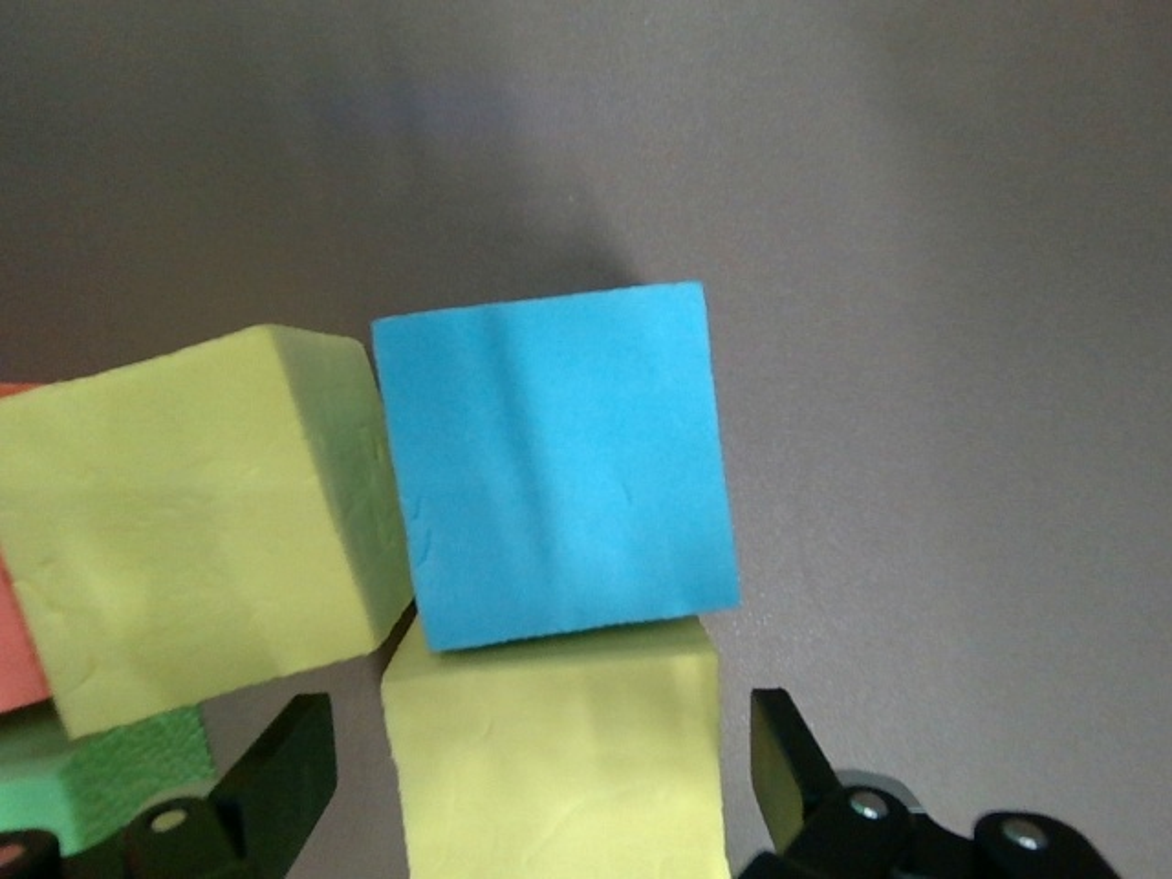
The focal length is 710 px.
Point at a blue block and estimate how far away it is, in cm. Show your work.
Position in the image: (555, 438)
Edges: (536, 301), (579, 628)
Span in pixels = √((579 - 536)² + (628 - 301)²) = 330 px
Real span ≈ 6.0 cm
Depth = focal length · real span / span in pixels = 710 · 6.0 / 330 = 12.9 cm
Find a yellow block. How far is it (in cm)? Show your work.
Position in the image: (559, 759)
Edges: (395, 753), (719, 748)
Span in pixels = √((719 - 395)² + (753 - 748)²) = 324 px
Real span ≈ 6.0 cm
Depth = focal length · real span / span in pixels = 710 · 6.0 / 324 = 13.1 cm
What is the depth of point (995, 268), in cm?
18.8
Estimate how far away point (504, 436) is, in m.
0.127
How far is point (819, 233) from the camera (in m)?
0.186
